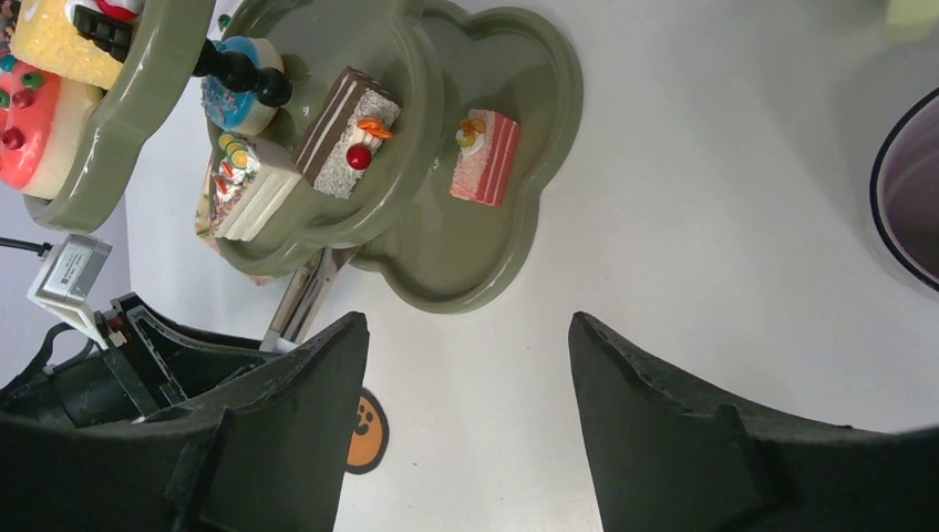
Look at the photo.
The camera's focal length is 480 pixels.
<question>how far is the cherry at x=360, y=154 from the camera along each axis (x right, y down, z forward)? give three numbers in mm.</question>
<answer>(-59, -58, 248)</answer>
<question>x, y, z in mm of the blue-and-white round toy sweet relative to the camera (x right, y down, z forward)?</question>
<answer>(-157, -102, 313)</answer>
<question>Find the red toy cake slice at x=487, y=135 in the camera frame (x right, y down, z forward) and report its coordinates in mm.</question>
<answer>(10, -93, 342)</answer>
